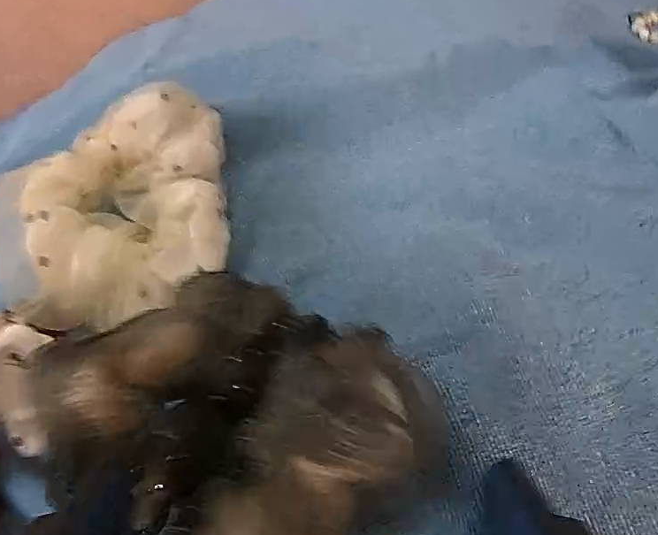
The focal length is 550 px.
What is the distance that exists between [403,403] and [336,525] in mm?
32

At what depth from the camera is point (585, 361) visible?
5.62 inches

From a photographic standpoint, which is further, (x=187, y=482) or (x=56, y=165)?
(x=56, y=165)

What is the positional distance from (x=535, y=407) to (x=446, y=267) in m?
0.059

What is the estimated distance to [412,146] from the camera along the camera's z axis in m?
0.226

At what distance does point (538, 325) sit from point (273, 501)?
0.312ft

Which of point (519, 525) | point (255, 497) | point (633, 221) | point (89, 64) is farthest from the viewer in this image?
point (89, 64)

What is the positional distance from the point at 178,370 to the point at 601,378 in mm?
114

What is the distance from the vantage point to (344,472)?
0.366ft

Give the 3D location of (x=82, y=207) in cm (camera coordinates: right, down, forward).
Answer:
(-11.1, -2.9, 22.6)

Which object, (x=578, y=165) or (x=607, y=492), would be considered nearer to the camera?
(x=607, y=492)

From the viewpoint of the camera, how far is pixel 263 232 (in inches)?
8.92

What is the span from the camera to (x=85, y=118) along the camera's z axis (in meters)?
0.357

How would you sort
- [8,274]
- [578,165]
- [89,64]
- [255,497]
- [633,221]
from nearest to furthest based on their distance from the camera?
1. [255,497]
2. [633,221]
3. [578,165]
4. [8,274]
5. [89,64]

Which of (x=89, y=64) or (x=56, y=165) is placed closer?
(x=56, y=165)

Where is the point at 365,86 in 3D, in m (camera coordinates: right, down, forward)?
(0.019, -0.092, 0.263)

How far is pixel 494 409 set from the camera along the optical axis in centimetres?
14.5

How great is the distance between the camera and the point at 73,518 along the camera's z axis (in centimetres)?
7.5

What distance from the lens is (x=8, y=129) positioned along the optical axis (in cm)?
45.1

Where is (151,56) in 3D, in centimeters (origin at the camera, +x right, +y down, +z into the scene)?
(-13.6, -16.7, 38.5)

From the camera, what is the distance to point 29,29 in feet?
1.581

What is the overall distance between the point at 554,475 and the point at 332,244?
0.387ft
